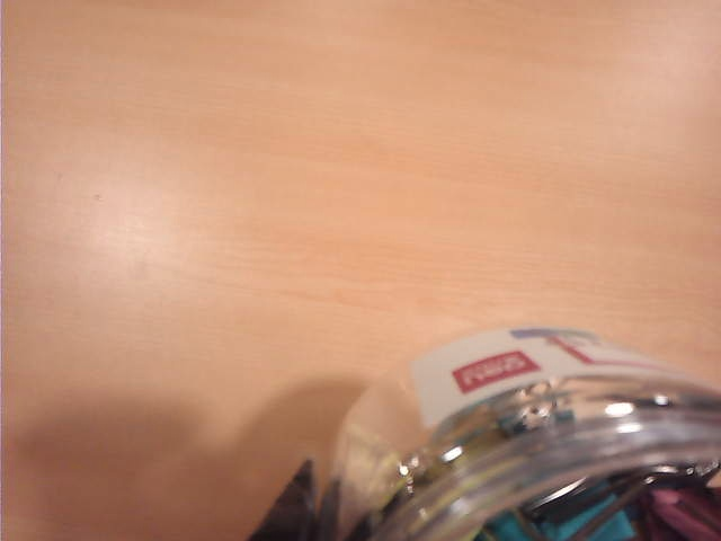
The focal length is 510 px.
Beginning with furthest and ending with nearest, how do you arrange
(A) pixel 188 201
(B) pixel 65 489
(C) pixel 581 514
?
1. (A) pixel 188 201
2. (B) pixel 65 489
3. (C) pixel 581 514

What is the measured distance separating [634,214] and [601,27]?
126 millimetres

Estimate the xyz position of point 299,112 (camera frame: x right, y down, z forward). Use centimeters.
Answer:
(-4.2, -9.5, 30.4)

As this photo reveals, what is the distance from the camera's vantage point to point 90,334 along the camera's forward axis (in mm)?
266

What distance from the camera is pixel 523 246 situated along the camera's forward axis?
0.279 m

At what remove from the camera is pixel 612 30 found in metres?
0.320

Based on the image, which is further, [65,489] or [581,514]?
[65,489]

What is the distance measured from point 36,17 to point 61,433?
260 mm

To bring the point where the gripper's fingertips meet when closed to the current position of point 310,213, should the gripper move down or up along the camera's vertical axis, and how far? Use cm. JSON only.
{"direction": "up", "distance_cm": 7.1}

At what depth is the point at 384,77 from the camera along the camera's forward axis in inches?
12.24

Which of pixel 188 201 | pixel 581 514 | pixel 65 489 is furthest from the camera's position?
pixel 188 201

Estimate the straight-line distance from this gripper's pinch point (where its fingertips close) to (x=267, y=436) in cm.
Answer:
16.7

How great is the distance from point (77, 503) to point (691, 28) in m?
0.436

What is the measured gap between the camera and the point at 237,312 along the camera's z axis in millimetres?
269

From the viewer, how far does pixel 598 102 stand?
30.5 cm

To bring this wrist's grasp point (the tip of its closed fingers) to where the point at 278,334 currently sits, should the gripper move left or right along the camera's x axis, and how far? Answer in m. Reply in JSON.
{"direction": "left", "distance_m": 0.038}

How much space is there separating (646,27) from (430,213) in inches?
7.34

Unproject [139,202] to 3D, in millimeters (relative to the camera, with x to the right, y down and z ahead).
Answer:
(-129, -39, 288)

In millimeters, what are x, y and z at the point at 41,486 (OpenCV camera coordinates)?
(-158, 103, 245)

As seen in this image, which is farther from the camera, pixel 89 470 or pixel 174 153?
pixel 174 153

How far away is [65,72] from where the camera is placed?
313 millimetres

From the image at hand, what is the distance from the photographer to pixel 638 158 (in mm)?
294

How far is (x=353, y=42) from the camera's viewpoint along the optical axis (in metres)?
0.318

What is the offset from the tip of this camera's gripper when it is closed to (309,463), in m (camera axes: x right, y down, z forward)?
(-0.020, 0.054, 0.151)

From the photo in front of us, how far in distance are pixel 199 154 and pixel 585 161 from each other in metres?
0.221

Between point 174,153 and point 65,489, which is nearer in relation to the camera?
point 65,489

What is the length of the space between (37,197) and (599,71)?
1.103ft
